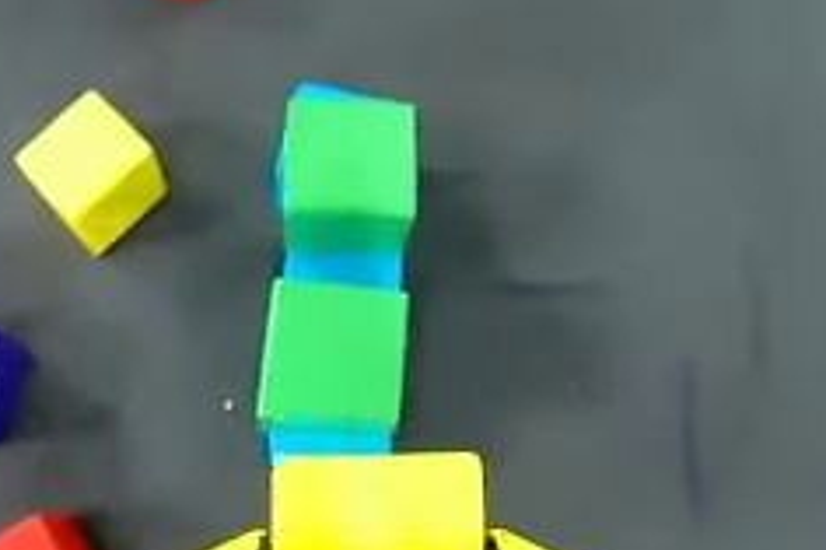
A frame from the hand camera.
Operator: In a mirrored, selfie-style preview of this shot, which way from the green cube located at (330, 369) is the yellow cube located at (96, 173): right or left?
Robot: right
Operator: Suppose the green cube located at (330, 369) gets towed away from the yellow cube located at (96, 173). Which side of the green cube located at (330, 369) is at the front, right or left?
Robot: right
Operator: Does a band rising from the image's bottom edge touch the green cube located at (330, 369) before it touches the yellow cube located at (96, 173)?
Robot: yes
